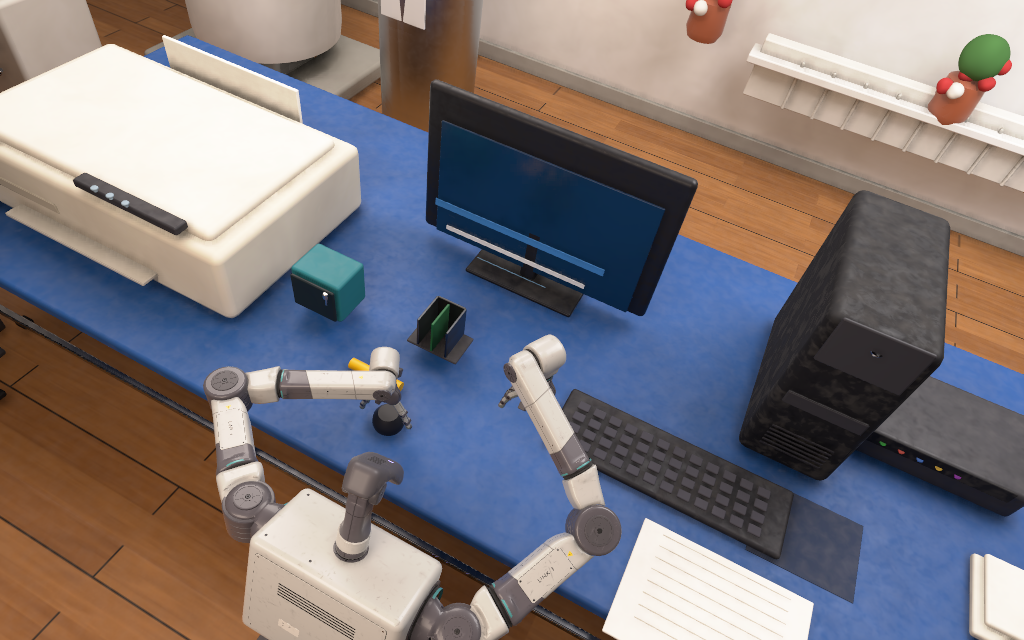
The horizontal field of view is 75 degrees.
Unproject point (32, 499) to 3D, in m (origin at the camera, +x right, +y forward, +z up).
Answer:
(-1.746, 2.420, -0.654)

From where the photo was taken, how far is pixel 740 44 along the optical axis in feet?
13.493

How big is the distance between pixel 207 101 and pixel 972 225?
436.0cm

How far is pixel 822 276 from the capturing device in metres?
1.896

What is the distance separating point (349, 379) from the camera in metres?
1.668

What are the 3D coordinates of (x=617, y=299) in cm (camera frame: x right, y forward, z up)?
(36.1, 227.1, 7.0)

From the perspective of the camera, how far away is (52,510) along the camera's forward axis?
2.403 meters

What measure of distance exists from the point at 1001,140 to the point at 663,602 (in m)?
3.312

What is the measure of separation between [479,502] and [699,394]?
2.709 ft

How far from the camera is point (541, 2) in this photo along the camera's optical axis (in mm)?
4512

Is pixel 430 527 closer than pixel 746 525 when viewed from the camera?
No

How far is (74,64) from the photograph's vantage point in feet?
7.965

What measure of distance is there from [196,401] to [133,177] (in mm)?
1058

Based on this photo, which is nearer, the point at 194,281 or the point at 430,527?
the point at 194,281

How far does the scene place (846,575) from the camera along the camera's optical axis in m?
1.825

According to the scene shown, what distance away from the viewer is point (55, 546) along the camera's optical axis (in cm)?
232.4

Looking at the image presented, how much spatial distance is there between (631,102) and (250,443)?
390.3cm

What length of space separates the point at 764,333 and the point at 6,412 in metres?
2.938

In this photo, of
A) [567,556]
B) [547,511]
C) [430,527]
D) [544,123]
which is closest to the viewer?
[567,556]

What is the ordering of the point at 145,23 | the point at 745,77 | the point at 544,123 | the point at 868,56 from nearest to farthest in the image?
the point at 544,123
the point at 868,56
the point at 745,77
the point at 145,23

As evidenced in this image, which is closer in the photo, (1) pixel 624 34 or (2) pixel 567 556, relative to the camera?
(2) pixel 567 556

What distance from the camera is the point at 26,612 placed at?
7.148 feet

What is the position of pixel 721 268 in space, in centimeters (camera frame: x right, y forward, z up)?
(82.0, 260.3, 20.2)
